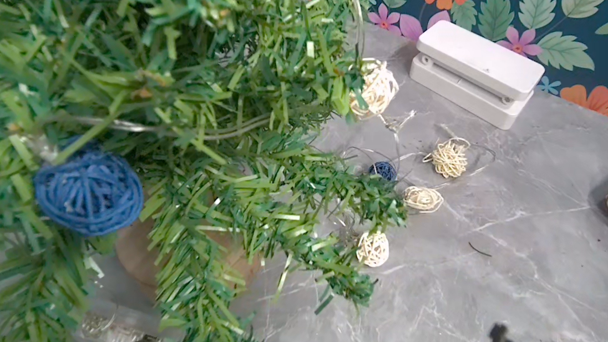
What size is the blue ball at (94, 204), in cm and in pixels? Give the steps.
Physical size ≈ 2.5 cm
Edge pixels: (72, 157), (108, 233)
Size in the image = sqrt((108 - 72)^2 + (233 - 157)^2) = 84 px
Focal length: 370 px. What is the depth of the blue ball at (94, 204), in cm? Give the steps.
Depth = focal length * physical size / size in the image = 370 * 2.5 / 84 = 11.0 cm
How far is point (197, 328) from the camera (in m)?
0.16
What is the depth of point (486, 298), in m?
0.31
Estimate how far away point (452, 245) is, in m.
0.34
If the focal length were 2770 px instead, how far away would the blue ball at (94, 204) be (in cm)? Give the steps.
Depth = focal length * physical size / size in the image = 2770 * 2.5 / 84 = 82.4 cm
